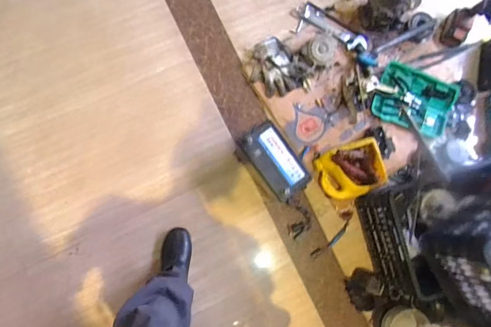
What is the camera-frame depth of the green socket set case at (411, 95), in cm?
129.8
